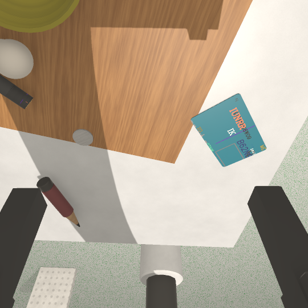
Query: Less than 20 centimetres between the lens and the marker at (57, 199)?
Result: no
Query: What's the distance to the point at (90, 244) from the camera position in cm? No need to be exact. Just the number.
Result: 169
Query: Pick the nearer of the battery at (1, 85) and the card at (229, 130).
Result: battery
